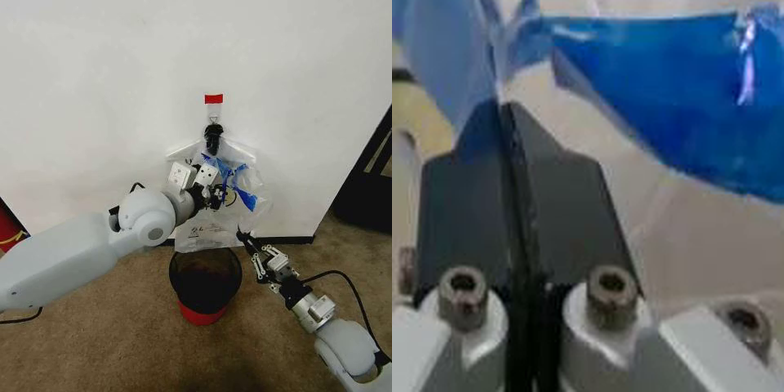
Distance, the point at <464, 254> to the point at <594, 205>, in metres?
0.026

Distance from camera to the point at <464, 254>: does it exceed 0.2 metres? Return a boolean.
False

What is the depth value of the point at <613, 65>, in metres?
0.167

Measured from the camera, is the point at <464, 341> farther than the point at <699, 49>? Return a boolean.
False

